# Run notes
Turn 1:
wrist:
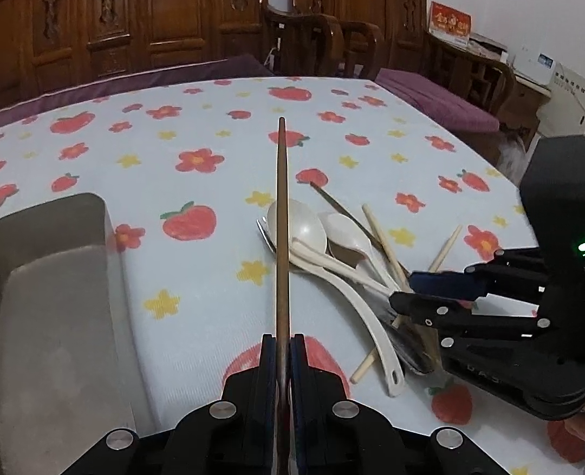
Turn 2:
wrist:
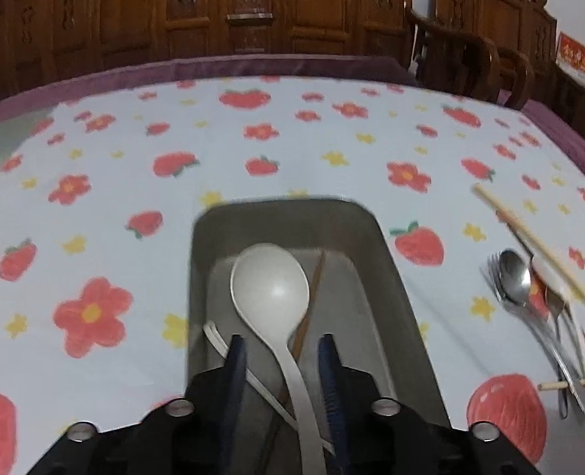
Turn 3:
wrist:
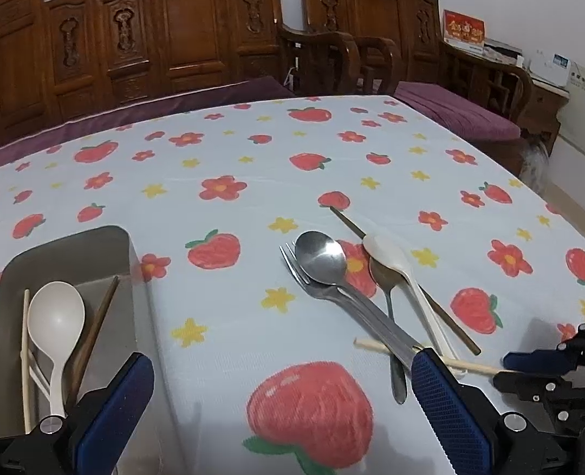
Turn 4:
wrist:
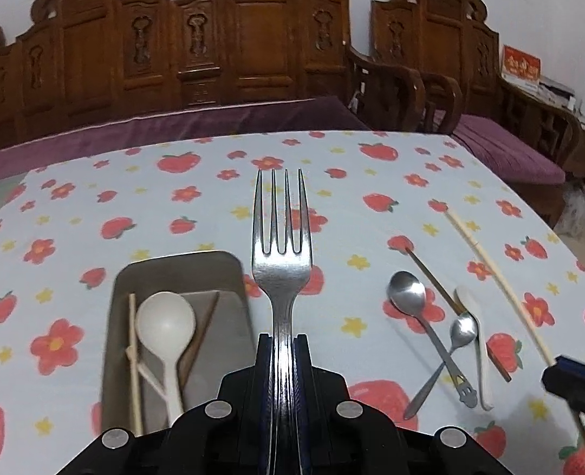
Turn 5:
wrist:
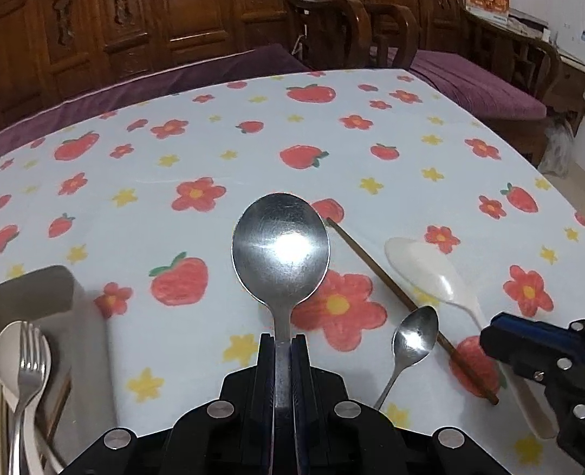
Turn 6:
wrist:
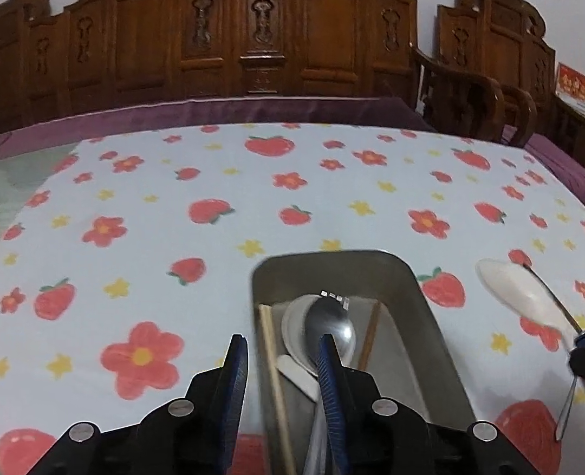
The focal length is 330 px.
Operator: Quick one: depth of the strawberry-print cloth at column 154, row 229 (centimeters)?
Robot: 34.8 centimeters
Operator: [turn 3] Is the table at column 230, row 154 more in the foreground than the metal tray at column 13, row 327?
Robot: nope
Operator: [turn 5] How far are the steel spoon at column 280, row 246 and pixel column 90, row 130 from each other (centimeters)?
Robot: 49.2 centimeters
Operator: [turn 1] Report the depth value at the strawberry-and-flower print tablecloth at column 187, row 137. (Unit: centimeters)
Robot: 40.4 centimeters
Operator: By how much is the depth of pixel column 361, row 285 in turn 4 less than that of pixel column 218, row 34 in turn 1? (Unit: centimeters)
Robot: 69.7 centimeters
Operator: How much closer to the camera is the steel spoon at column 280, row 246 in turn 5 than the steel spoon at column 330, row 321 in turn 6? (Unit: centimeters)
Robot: 9.0 centimeters
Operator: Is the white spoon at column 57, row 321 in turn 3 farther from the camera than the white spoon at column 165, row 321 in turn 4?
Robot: nope
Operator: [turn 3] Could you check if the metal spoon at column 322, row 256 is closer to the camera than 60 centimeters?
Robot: yep
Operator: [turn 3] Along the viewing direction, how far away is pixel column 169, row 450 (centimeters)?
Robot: 13.3 centimeters
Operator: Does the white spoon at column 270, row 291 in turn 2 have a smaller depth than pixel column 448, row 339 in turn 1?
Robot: nope
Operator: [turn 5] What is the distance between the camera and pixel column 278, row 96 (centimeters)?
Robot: 49.6 centimeters
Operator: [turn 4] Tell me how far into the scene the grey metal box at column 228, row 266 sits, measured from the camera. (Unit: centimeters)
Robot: 31.2 centimeters
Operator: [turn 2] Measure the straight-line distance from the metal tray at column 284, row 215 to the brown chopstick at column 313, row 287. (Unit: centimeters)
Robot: 5.7 centimeters
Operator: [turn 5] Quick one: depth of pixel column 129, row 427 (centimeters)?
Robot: 17.2 centimeters
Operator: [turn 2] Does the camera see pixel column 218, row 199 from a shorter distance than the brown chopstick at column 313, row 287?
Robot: nope
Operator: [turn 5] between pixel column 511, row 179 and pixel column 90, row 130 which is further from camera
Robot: pixel column 90, row 130
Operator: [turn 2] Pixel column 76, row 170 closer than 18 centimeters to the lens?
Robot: nope
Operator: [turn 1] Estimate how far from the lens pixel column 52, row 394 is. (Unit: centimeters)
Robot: 15.4 centimeters
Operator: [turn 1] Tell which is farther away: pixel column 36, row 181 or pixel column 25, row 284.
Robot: pixel column 36, row 181
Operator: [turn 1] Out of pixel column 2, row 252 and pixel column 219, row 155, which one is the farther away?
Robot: pixel column 219, row 155
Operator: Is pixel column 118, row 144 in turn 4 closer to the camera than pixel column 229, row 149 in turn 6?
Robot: nope
